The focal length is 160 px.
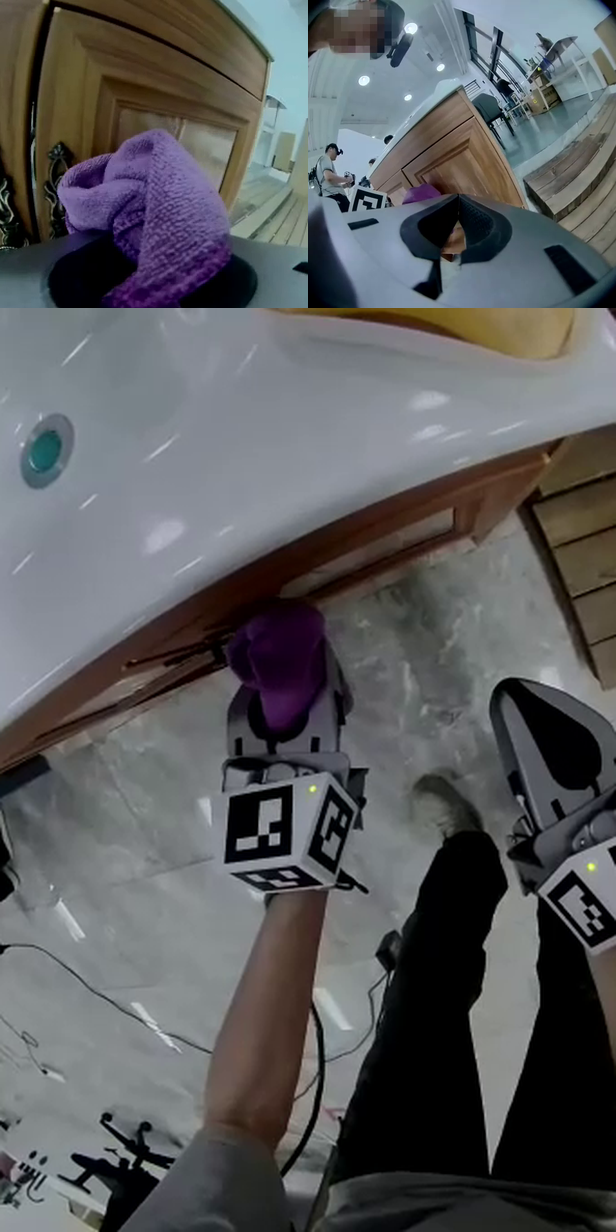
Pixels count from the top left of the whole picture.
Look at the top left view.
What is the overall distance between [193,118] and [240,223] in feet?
2.63

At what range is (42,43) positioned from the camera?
6.1 cm

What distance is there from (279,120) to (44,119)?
2.34 meters

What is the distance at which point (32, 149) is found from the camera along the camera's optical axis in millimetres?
76

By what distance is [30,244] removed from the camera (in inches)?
3.43

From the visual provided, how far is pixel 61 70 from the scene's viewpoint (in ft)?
0.23

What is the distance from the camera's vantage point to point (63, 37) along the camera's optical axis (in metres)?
0.07

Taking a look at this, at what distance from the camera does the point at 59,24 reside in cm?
6.1

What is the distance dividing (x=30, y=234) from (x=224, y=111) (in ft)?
0.69

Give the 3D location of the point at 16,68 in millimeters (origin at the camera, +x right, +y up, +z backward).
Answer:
(-71, 44, -58)

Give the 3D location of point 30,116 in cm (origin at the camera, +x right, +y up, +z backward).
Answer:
(-6.8, 2.0, -7.1)

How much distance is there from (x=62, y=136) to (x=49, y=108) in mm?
18

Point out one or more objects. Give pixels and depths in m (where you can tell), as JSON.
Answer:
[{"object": "wooden cabinet doors", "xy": [117, 80], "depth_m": 0.091}, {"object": "bunched purple cloth", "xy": [152, 214]}]

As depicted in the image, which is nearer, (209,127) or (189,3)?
(189,3)

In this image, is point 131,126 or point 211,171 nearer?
point 131,126

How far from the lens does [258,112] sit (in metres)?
0.21

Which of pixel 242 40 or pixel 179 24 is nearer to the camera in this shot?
pixel 179 24

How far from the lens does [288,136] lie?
1.64m
